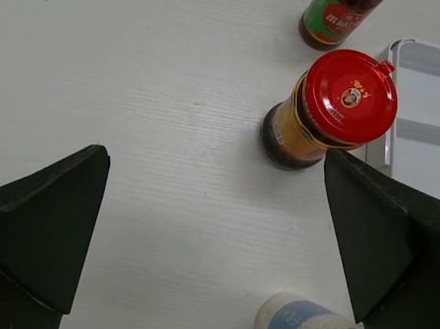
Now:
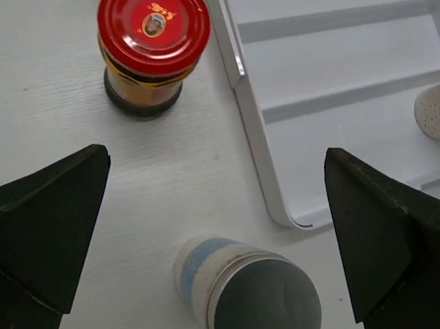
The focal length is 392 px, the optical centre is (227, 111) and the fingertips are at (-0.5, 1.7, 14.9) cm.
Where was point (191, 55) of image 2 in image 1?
[370, 134]
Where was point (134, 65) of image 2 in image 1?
[322, 124]
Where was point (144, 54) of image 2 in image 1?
[334, 117]
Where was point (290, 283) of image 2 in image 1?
out of view
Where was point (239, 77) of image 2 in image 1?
[382, 165]
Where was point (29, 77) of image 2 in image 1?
[202, 95]
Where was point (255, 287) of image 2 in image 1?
out of view
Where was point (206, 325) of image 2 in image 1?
out of view
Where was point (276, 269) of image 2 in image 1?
out of view
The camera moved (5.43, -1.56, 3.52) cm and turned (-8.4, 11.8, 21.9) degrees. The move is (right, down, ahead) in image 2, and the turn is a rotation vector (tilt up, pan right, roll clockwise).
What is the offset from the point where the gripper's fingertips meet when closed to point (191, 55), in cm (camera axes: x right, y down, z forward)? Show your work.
Match in image 1: (370, 134)
Lens distortion: small
With the camera's turn undone = (370, 134) rotated by (8.4, -11.8, -21.9) degrees = (274, 40)
Parallax in x = 274 - 191 = 83 px
Pixels from centre = 274 - 227 = 47 px
Depth = (focal length * move right - pixels from centre * move ahead) / parallax = (392 * 5.43 - 47 * 3.52) / 83 = (2128.56 - 165.44) / 83 = 1963.12 / 83 = 23.7 cm
Right of the camera = (x - centre x) * depth / focal length = (191 - 227) * 23.7 / 392 = -2.2 cm
Down from the camera = (y - centre y) * depth / focal length = (55 - 111) * 23.7 / 392 = -3.4 cm
Offset = (right, down, depth) - fingertips = (-2.2, -3.4, 23.7) - (-0.5, 1.7, 14.9) = (-1.7, -5.1, 8.8) cm
If I closed now, would that point be between the fingertips? no
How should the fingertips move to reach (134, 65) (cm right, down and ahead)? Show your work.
Match in image 1: (322, 124)
Lens distortion: small
With the camera's turn undone = (322, 124) rotated by (8.4, -11.8, -21.9) degrees = (229, 47)
Parallax in x = 229 - 134 = 95 px
Pixels from centre = 229 - 227 = 2 px
Depth = (focal length * move right - pixels from centre * move ahead) / parallax = (392 * 5.43 - 2 * 3.52) / 95 = (2128.56 - 7.04) / 95 = 2121.52 / 95 = 22.3 cm
Right of the camera = (x - centre x) * depth / focal length = (134 - 227) * 22.3 / 392 = -5.3 cm
Down from the camera = (y - centre y) * depth / focal length = (65 - 111) * 22.3 / 392 = -2.6 cm
Offset = (right, down, depth) - fingertips = (-5.3, -2.6, 22.3) - (-0.5, 1.7, 14.9) = (-4.8, -4.3, 7.4) cm
If I closed now, would that point be between the fingertips? no
